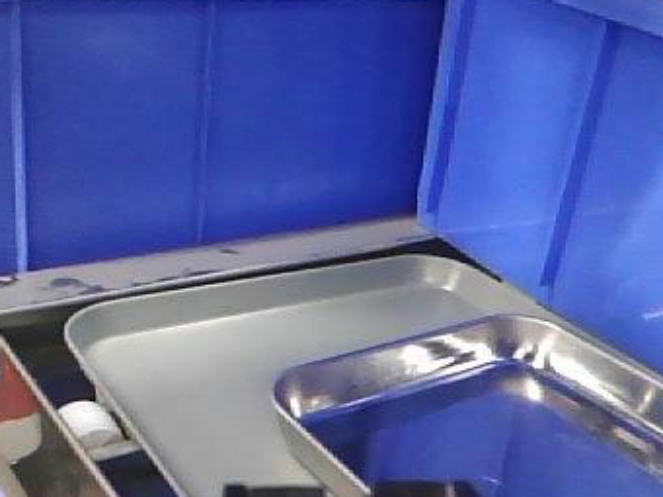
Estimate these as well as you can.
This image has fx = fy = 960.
Would you say the point at (x=507, y=435) lies more than 24 inches from where the camera is?
A) Yes B) No
B) No
What's the camera's distance to the point at (x=437, y=437)?
A) 18 inches B) 29 inches
A) 18 inches
What's the camera depth reading for the point at (x=203, y=234)?
A) 23 inches B) 15 inches C) 10 inches
A) 23 inches
Tell me the distance from the viewpoint to the point at (x=307, y=154).
A) 23 inches B) 40 inches C) 69 inches
A) 23 inches
How far apart are the point at (x=116, y=373) and the point at (x=437, y=437) in real space, point to point?
A) 14 inches B) 3 inches C) 7 inches
C) 7 inches
For this image, is the point at (x=116, y=373) less than 40 inches away from the camera?
A) No B) Yes
B) Yes
From the camera, how far is the point at (x=550, y=332)?
A) 20 inches B) 10 inches
A) 20 inches
